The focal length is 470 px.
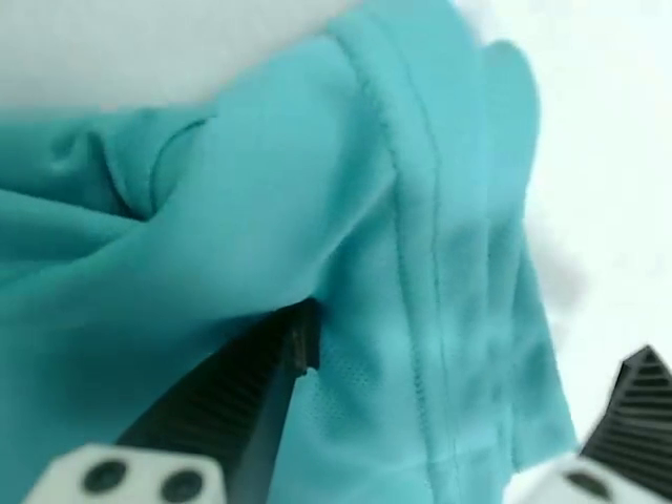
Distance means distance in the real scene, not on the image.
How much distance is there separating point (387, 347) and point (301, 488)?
56mm

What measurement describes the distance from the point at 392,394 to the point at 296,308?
34 millimetres

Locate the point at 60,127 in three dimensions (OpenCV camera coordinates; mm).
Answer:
(-63, -28, 105)

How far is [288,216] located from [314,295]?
25 millimetres

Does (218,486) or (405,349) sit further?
(405,349)

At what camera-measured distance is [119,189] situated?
0.351 feet

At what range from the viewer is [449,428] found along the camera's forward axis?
13.2 cm

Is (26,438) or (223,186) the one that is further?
(26,438)

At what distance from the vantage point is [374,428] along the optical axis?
128 mm

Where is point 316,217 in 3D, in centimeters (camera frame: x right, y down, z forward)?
(-0.7, -0.8, 10.9)

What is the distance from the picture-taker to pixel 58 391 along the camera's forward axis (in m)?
0.126

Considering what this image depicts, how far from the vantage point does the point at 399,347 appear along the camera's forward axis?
12.0 centimetres

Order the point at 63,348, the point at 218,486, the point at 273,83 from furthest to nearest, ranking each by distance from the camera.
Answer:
1. the point at 63,348
2. the point at 273,83
3. the point at 218,486

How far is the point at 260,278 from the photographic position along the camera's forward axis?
111 millimetres

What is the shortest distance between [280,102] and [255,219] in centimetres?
2.6

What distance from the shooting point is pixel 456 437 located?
0.134 meters

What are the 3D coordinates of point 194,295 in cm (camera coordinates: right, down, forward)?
(-3.5, 1.0, 11.0)

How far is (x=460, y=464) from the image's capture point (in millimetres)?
138

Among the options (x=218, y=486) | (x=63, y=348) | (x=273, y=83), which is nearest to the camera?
(x=218, y=486)

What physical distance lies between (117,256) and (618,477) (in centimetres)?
10.5

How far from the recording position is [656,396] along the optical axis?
92 millimetres

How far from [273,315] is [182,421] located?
0.039 m
